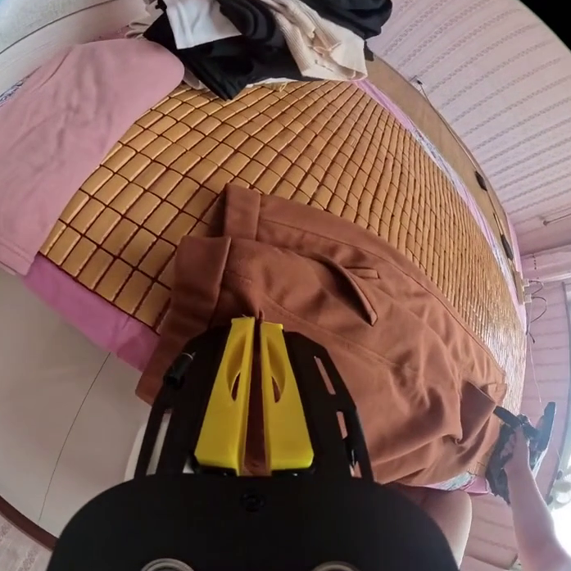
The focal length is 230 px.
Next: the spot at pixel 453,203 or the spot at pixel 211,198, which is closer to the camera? the spot at pixel 211,198
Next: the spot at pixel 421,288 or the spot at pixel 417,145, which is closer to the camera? the spot at pixel 421,288
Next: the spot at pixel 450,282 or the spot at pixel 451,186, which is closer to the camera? the spot at pixel 450,282
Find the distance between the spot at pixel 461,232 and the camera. about 60.7 centimetres
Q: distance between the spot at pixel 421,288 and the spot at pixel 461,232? about 44.9 centimetres
